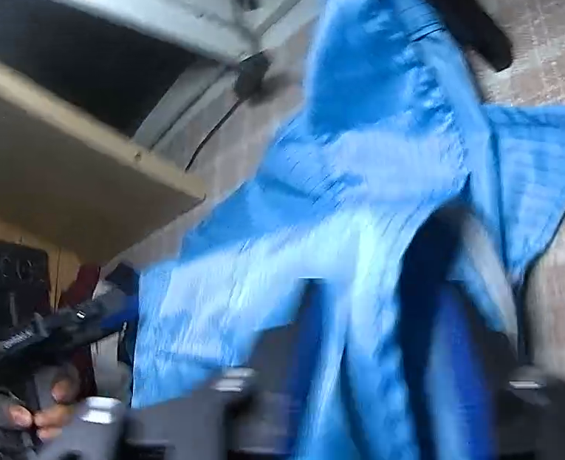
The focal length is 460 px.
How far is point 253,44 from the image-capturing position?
387mm

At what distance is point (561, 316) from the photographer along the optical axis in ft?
0.440

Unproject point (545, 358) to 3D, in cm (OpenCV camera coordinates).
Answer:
(9.0, 4.9, 13.7)

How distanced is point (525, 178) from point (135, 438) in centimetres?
15.1

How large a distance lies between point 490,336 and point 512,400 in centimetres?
2.1

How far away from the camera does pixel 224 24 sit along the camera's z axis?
0.369 metres

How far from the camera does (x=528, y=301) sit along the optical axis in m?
0.147

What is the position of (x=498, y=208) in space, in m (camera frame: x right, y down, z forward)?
(0.078, -0.007, 0.152)

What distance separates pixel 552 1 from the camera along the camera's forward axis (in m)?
0.149

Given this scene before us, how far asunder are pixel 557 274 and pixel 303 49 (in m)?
0.251

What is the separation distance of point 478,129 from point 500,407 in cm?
11.8

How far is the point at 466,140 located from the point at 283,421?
131 mm

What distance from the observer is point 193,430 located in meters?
0.077

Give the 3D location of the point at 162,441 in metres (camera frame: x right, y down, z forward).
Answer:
(-0.025, 0.040, 0.079)

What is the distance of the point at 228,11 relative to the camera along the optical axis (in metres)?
0.365

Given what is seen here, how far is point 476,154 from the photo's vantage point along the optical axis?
16.0 cm

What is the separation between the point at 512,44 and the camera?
0.166m
